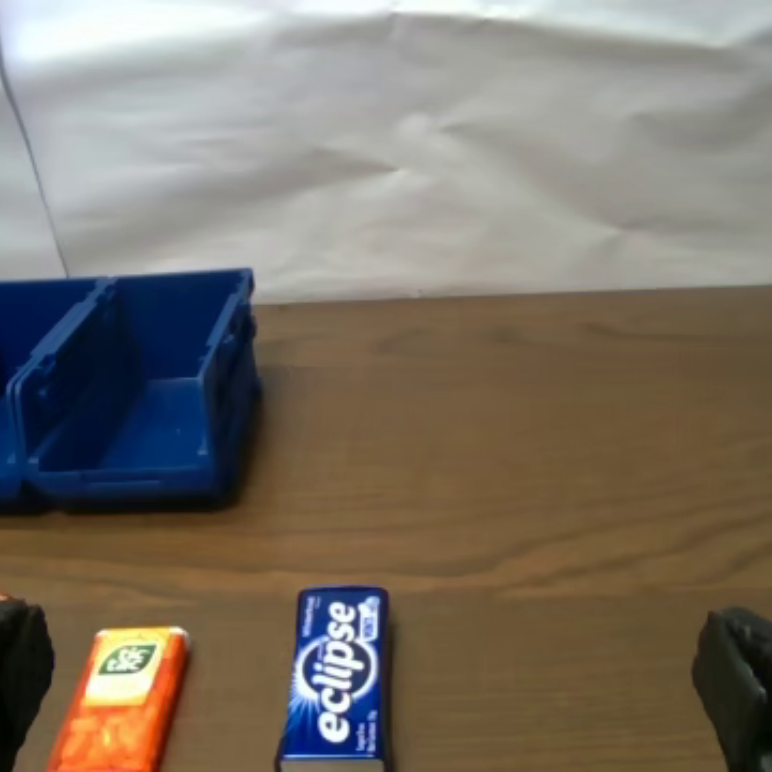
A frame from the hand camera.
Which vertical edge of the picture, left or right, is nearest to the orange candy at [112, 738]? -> Left.
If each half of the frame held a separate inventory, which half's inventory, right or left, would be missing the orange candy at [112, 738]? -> Right.
